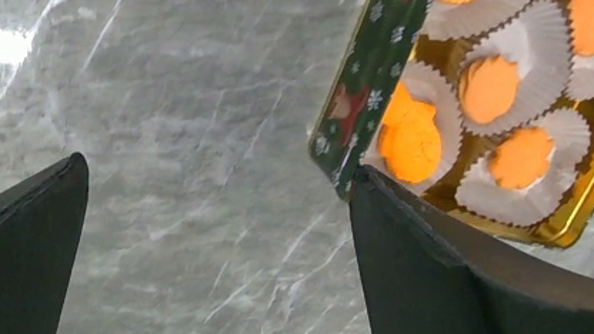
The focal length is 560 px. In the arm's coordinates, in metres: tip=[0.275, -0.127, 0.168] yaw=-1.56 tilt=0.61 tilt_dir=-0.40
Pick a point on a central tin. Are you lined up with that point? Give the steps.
Central tin: at (364, 67)
Spot straight below the gripper: (151, 47)
Error right in the image ≈ 0.110 m
Error up in the image ≈ -0.010 m
Image right, in the arm's axes = (cos(yaw), sin(yaw)) = (cos(-1.56), sin(-1.56)) = (0.011, -1.000)
Image up, in the arm's axes = (-sin(yaw), cos(yaw)) = (1.000, 0.011)
Move = error right × image right + error up × image up = 0.110 × (0.011, -1.000) + (-0.010) × (1.000, 0.011) = (-0.009, -0.110) m
Target = tip + move = (0.275, -0.127) + (-0.009, -0.110) = (0.266, -0.237) m
Distance to move = √((-0.009)² + (-0.110)²) = 0.110 m
Lined up (within 0.02 m)? 0.110 ≥ 0.02, so no
